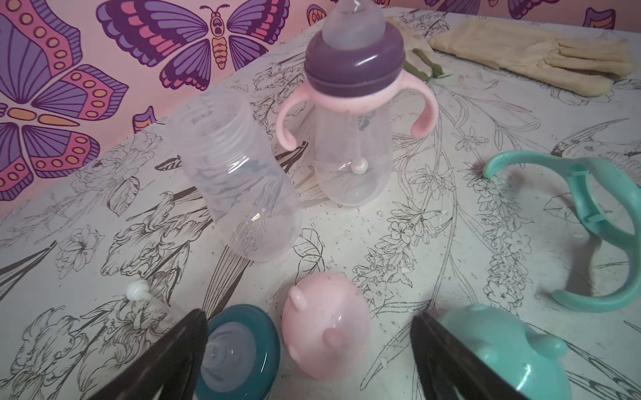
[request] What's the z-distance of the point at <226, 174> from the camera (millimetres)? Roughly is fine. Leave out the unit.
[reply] 133
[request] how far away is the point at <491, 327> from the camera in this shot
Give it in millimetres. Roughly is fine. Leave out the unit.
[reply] 132
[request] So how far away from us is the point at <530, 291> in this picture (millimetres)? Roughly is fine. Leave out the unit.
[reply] 178
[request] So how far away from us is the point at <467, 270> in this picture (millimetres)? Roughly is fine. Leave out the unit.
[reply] 194
